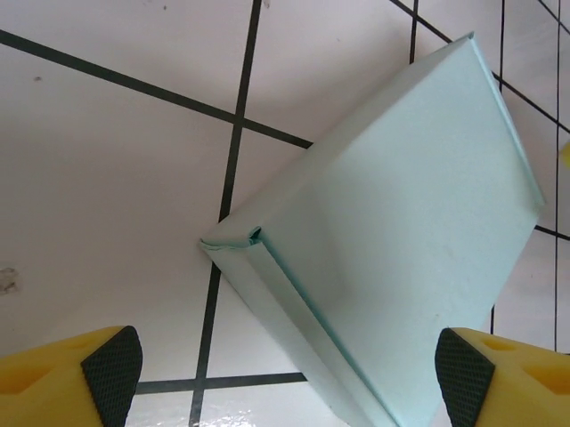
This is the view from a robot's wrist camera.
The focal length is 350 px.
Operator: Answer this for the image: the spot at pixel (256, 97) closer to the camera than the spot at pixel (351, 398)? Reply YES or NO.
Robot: NO.
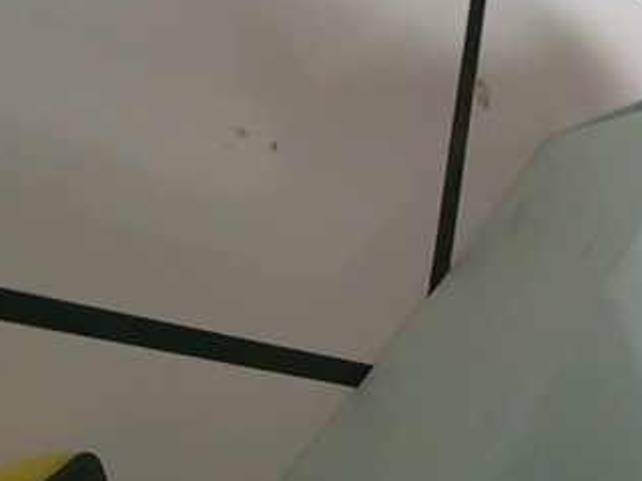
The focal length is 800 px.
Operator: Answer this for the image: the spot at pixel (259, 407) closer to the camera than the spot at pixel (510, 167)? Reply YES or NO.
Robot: YES.
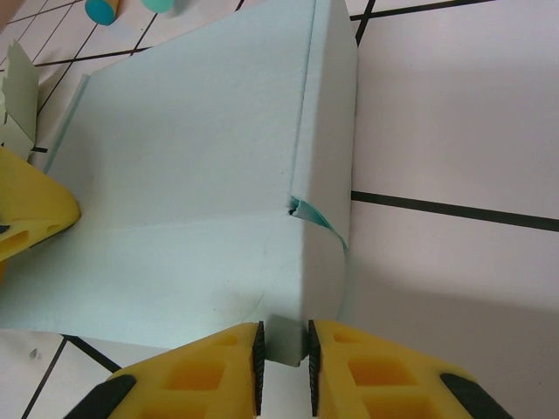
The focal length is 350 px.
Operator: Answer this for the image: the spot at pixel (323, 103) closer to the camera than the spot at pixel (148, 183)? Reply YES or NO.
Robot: YES.
